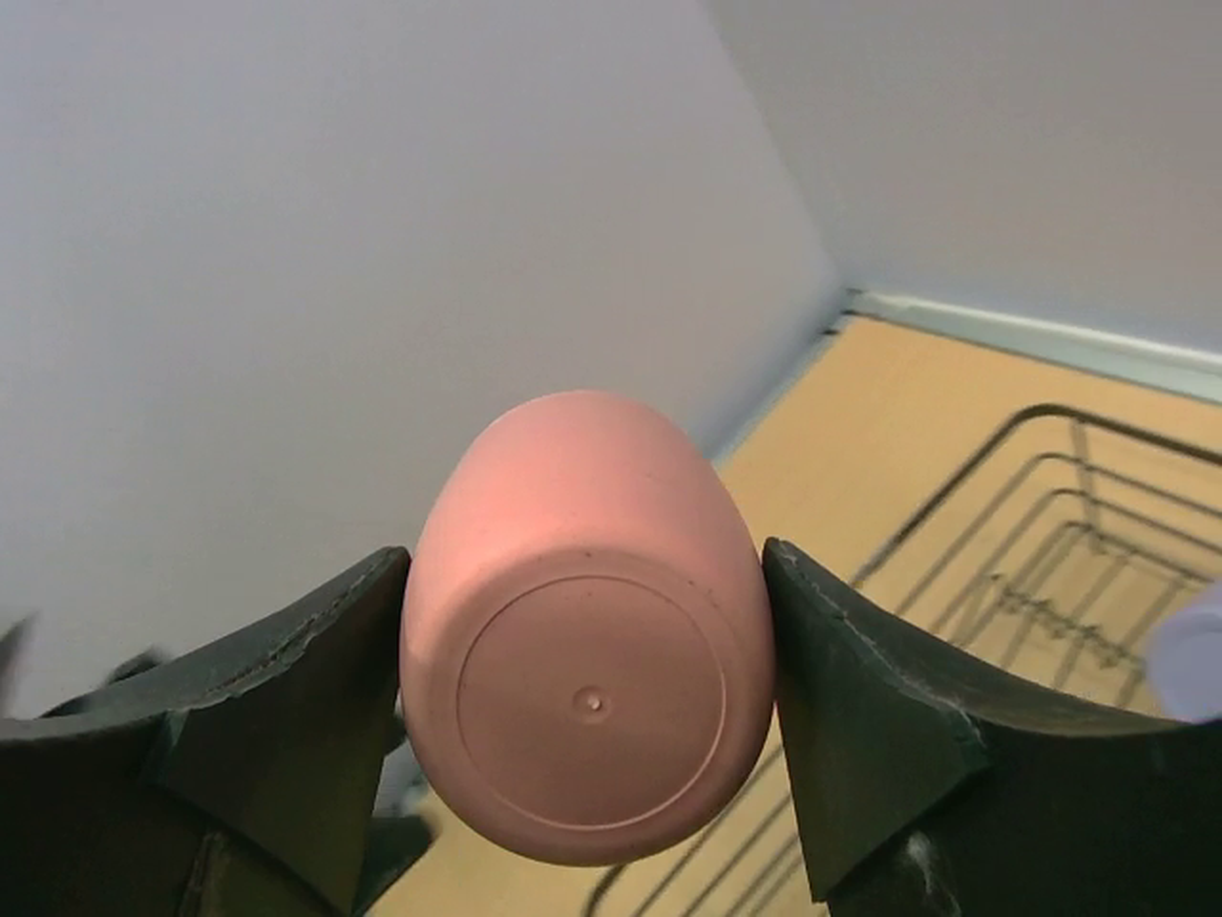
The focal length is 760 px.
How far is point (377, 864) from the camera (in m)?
0.259
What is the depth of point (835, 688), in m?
0.102
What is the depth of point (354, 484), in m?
0.605
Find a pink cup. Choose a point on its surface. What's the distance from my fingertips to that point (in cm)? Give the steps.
Where the fingertips would meet: pixel (588, 561), depth ~ 14.9 cm
Pink cup: pixel (587, 663), depth ~ 10.3 cm
Ahead = object depth - fingertip depth = 10.3 - 14.9 = -4.6 cm
Right of the fingertips ~ 0.1 cm
Down from the fingertips ~ 0.8 cm
Distance = sqrt(ahead**2 + right**2 + down**2) = sqrt((-4.6)**2 + 0.1**2 + 0.8**2) = 4.7 cm
